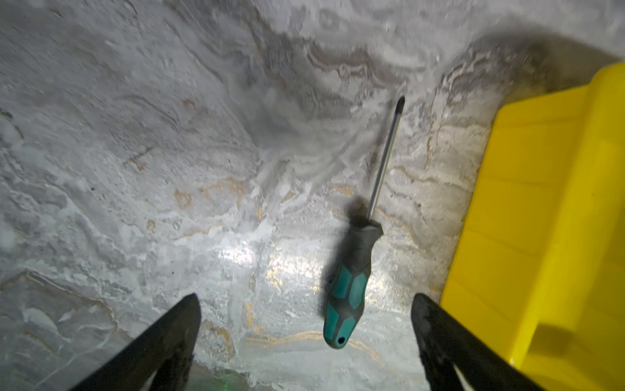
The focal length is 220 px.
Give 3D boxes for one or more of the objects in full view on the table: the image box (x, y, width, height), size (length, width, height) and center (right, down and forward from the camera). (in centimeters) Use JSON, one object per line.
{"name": "green black screwdriver", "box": [324, 96, 81, 253], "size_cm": [19.6, 2.7, 3.2], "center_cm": [4.4, 2.1, 18.4]}

